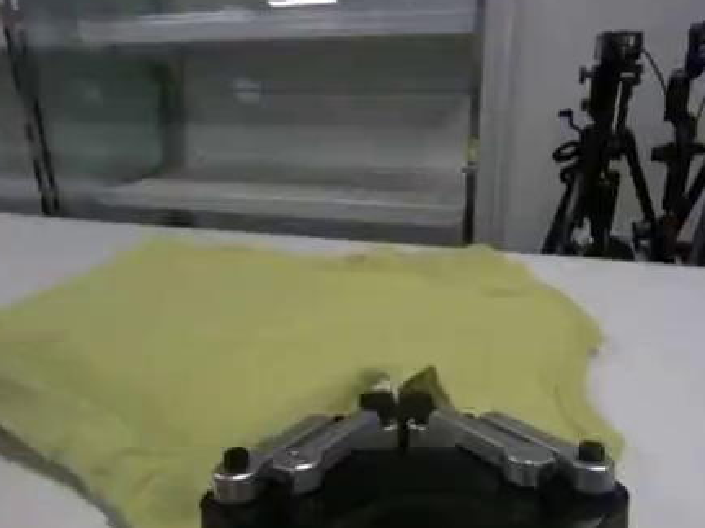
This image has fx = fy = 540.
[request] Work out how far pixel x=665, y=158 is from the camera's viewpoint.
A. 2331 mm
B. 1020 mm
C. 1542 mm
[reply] B
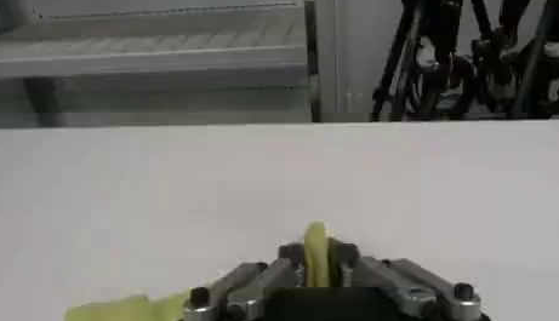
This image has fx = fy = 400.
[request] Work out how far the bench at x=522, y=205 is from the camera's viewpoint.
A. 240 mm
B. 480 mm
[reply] A
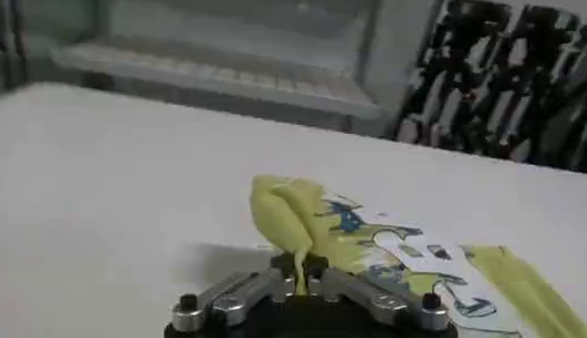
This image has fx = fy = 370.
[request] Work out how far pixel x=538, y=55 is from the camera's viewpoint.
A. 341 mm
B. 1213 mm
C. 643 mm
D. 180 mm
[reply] B
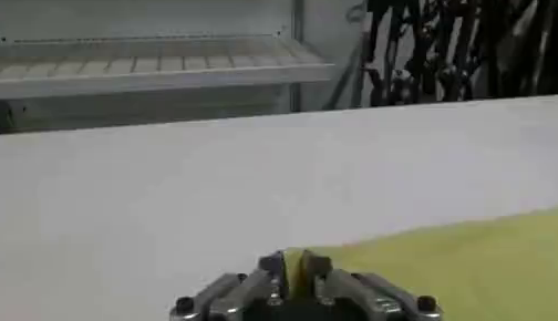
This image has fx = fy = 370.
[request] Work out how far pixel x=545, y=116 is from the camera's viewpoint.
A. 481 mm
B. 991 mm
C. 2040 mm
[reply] A
